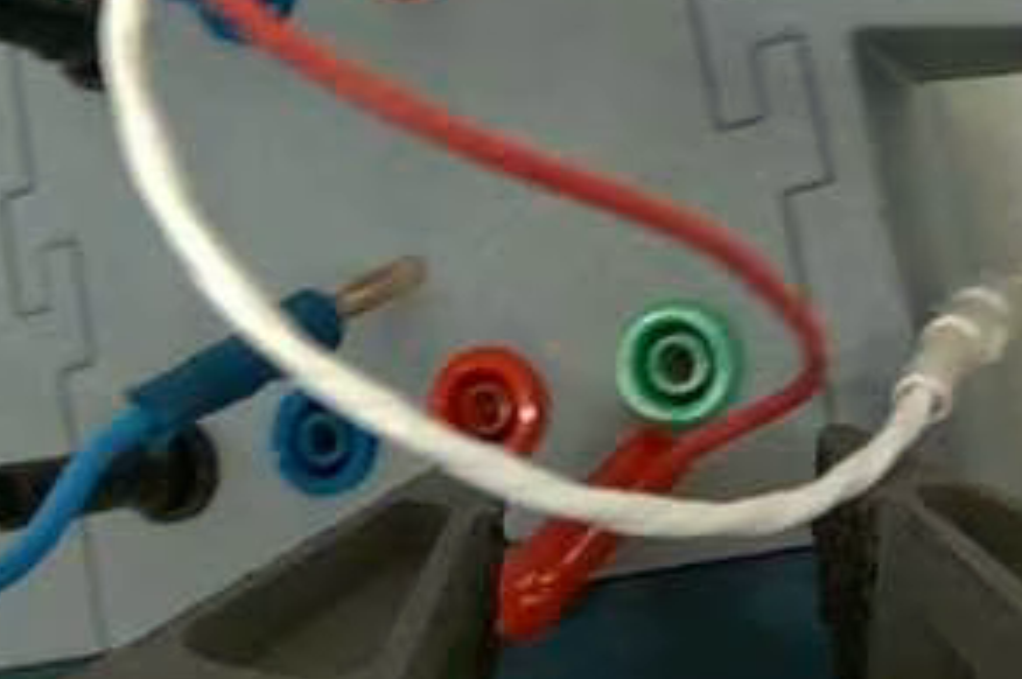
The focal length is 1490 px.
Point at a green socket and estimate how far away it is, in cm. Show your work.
Location: (680, 355)
Edges: (680, 302), (680, 428)
Apparent size = 428 − 302 = 126 px
Actual size ≈ 1.3 cm
Depth = focal length × actual size ÷ apparent size = 1490 × 1.3 ÷ 126 = 15.4 cm
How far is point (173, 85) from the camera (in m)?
0.189
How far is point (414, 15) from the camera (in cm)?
17.7
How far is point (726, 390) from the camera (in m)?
0.158
